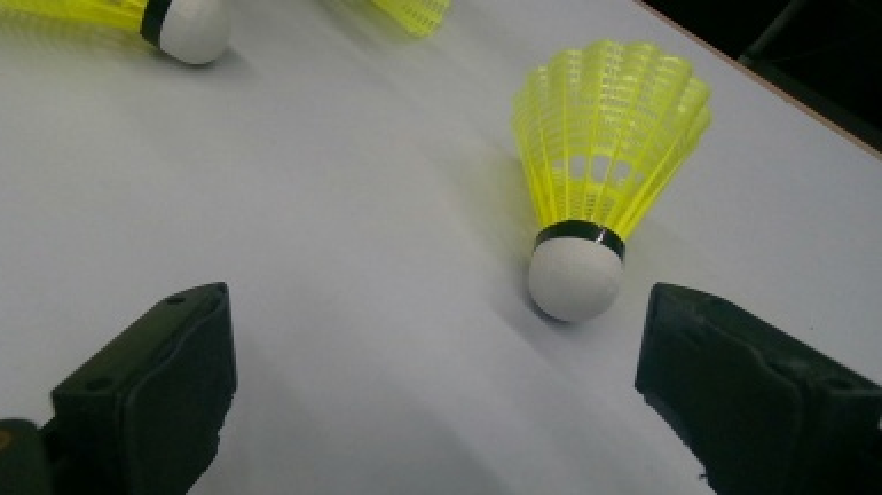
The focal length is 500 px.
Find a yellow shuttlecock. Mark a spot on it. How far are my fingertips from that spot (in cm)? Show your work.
Where the fingertips would meet: at (434, 303), depth ≈ 11.2 cm
Yellow shuttlecock: at (610, 120), depth ≈ 14.8 cm
Ahead = object depth − fingertip depth = 14.8 − 11.2 = 3.6 cm
Right of the fingertips ≈ 5.5 cm
Down from the fingertips ≈ -5.3 cm
Straight-line distance = √(ahead² + right² + down²) = √(3.6² + 5.5² + (-5.3)²) = 8.4 cm
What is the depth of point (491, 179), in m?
0.19
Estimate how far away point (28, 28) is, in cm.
16.6
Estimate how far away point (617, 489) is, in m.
0.12
